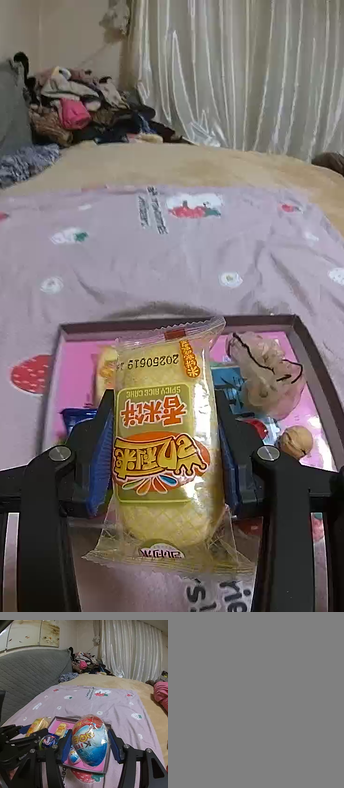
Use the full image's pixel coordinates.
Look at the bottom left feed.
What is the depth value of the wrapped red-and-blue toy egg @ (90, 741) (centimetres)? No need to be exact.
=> Measured from the camera, the wrapped red-and-blue toy egg @ (90, 741) is 8 cm away.
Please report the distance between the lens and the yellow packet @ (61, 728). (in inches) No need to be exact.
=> Measured from the camera, the yellow packet @ (61, 728) is 14 in away.
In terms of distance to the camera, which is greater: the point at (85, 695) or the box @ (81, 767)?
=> Of the point at (85, 695) and the box @ (81, 767), the camera is farther from the point at (85, 695).
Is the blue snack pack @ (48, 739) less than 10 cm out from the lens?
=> No
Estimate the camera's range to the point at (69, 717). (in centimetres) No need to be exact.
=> The distance between the lens and the point at (69, 717) is 45 cm.
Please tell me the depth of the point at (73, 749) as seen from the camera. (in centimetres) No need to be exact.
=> From the viewpoint of this photo, the point at (73, 749) is 24 cm away.
